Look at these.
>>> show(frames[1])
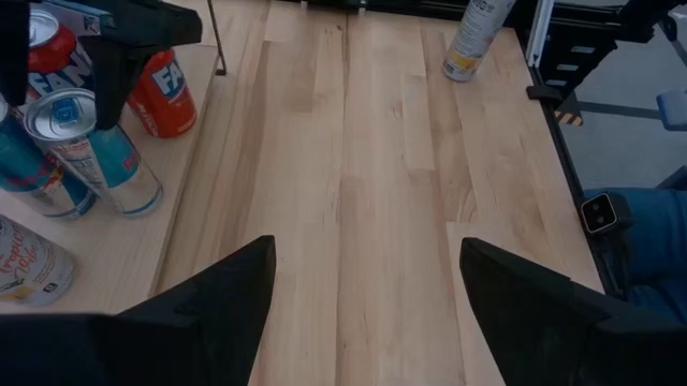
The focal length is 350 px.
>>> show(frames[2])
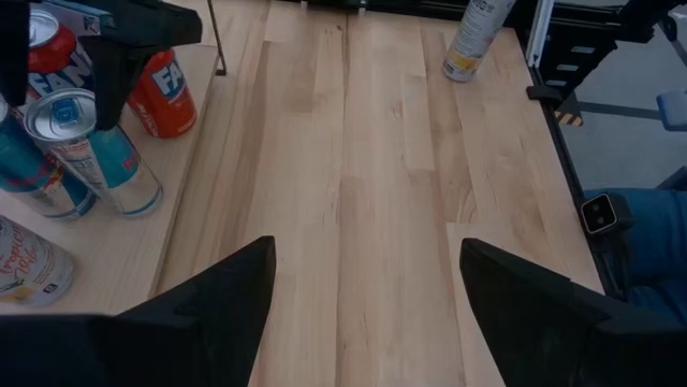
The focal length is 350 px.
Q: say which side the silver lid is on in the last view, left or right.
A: left
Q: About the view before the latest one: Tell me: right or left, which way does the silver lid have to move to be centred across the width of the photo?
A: right
